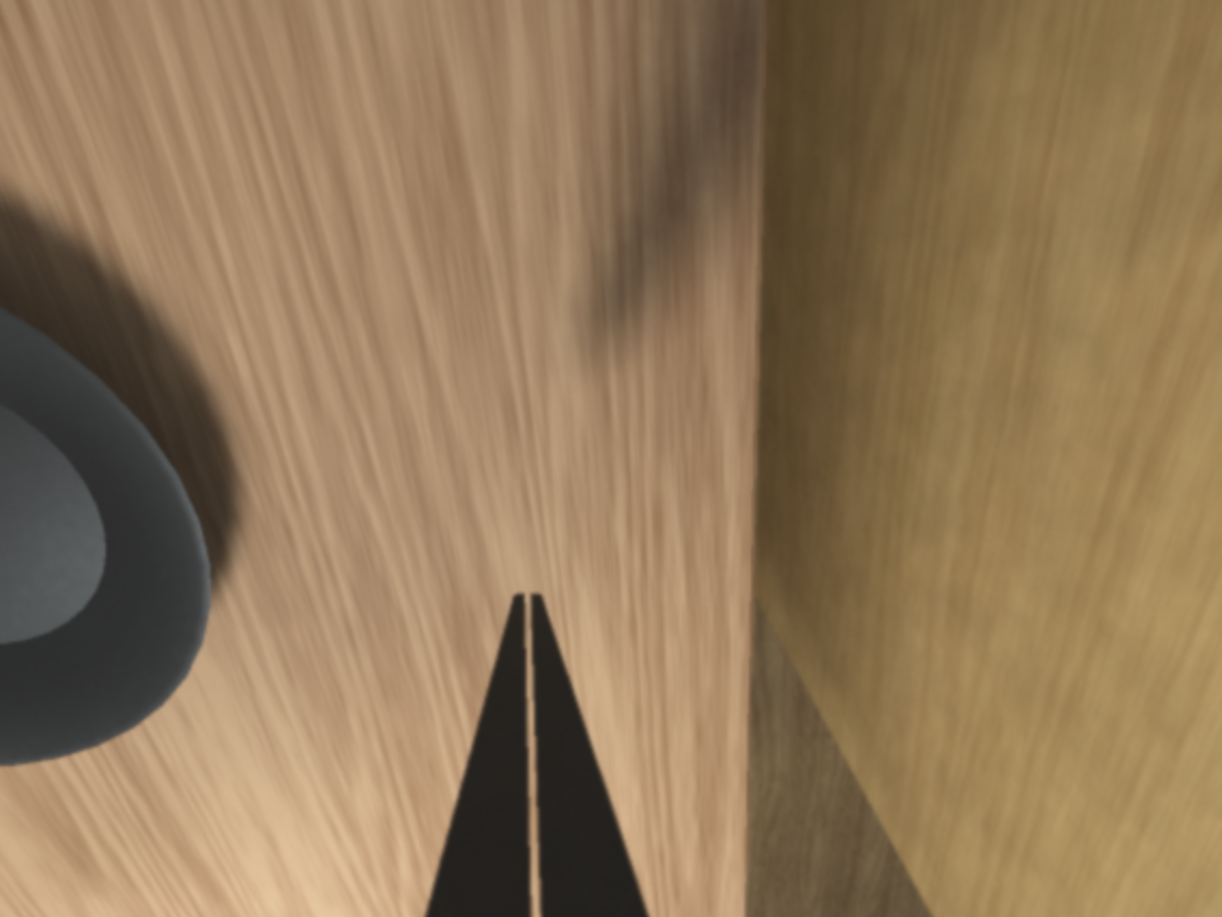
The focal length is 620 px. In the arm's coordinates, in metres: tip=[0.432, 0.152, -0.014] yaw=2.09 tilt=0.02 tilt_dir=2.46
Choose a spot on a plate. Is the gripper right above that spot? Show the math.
Plate: at (1, 537)
Where the gripper would land: (521, 486)
Gap right in the picture ≈ -0.147 m
Gap up in the picture ≈ -0.007 m
Picture right, in the arm's axes = (cos(yaw), sin(yaw)) = (cos(2.09), sin(2.09)) = (-0.496, 0.868)
Picture up, in the arm's axes = (-sin(yaw), cos(yaw)) = (-0.868, -0.496)
Move = gap right * picture right + gap up * picture up = -0.147 * (-0.496, 0.868) + (-0.007) * (-0.868, -0.496) = (0.079, -0.124) m
New position = tip + move = (0.432, 0.152) + (0.079, -0.124) = (0.511, 0.028) m
Distance to move = sqrt(0.079^2 + (-0.124)^2) = 0.147 m
Lined up (within 0.02 m)? 0.147 >= 0.02, so no
